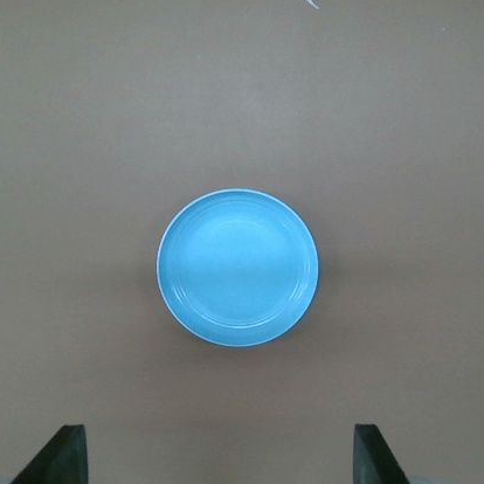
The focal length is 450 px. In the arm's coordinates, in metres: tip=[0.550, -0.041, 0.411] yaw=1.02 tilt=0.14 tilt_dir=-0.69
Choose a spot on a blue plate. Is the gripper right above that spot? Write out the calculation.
Blue plate: pixel (237, 251)
Where the gripper would land: (247, 240)
Error right in the picture ~ -0.012 m
Error up in the picture ~ -0.015 m
Picture right, in the arm's axes = (cos(yaw), sin(yaw)) = (cos(1.02), sin(1.02)) = (0.523, 0.852)
Picture up, in the arm's axes = (-sin(yaw), cos(yaw)) = (-0.852, 0.523)
Move = error right * picture right + error up * picture up = -0.012 * (0.523, 0.852) + (-0.015) * (-0.852, 0.523) = (0.007, -0.018) m
New position = tip + move = (0.550, -0.041) + (0.007, -0.018) = (0.557, -0.059) m
Distance to move = sqrt(0.007**2 + (-0.018)**2) = 0.019 m
Lined up (within 0.02 m)? 0.019 < 0.02, so yes
